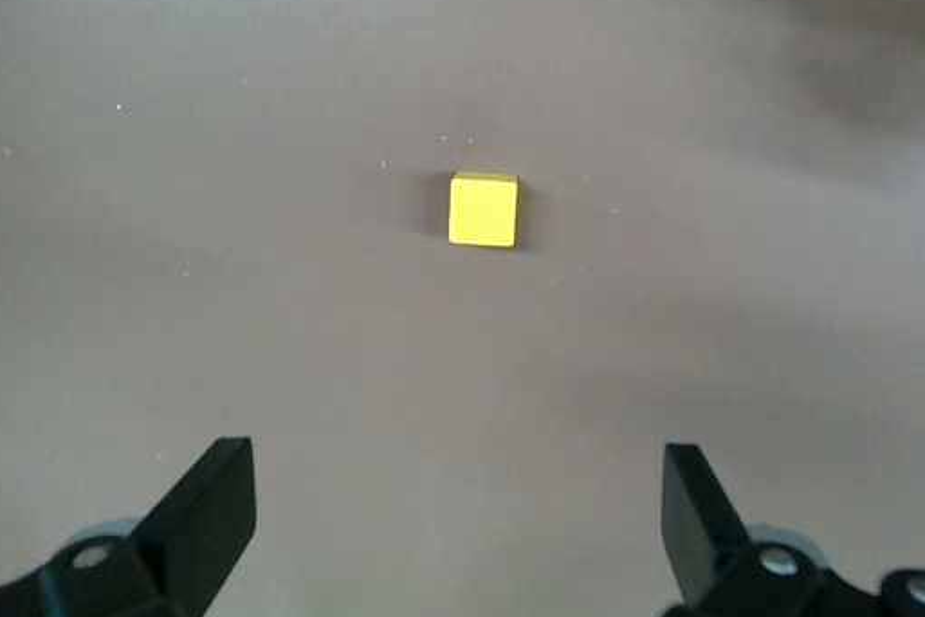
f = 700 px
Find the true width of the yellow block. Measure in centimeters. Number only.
4.8
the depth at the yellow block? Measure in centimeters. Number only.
52.8
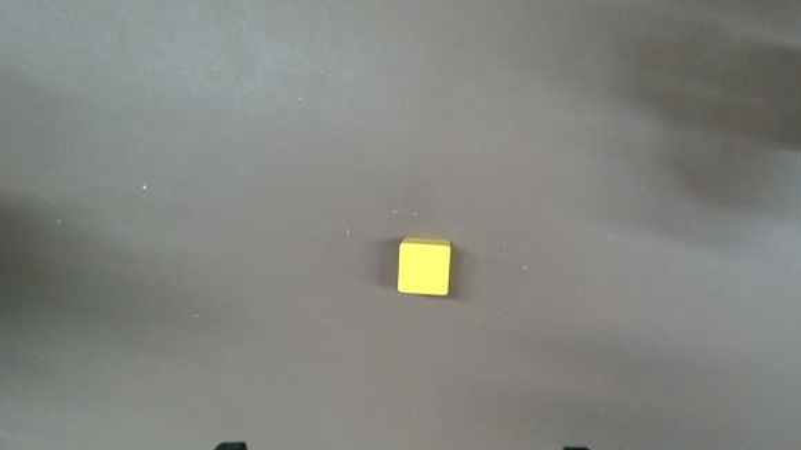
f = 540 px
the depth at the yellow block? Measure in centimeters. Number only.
52.6
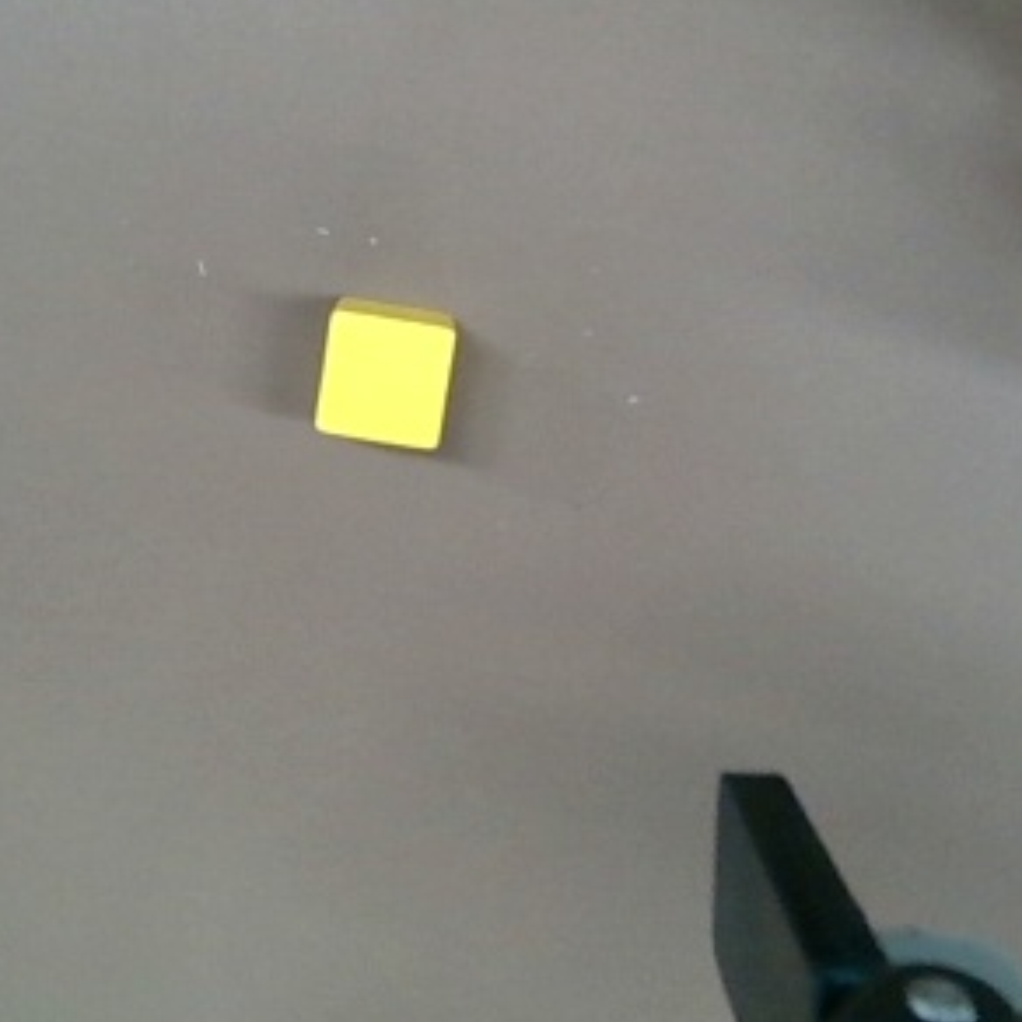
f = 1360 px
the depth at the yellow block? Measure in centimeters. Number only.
53.8
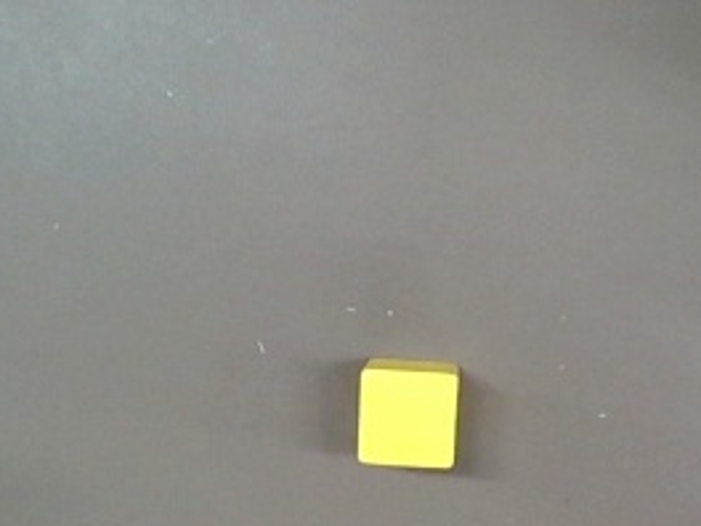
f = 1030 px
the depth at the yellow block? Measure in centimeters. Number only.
52.9
